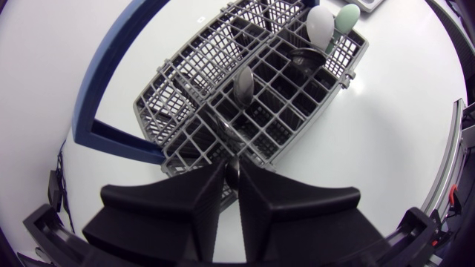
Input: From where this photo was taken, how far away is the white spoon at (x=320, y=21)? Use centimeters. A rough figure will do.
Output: Estimated at 10 cm.
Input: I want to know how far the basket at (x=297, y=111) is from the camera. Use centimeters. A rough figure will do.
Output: Roughly 12 cm.
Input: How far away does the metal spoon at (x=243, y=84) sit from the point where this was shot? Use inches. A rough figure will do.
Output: That's 4 in.
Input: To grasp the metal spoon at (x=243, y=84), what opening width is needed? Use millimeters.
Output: Just about 14 mm.
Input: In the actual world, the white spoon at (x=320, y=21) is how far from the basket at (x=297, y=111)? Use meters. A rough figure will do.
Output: 0.07 m
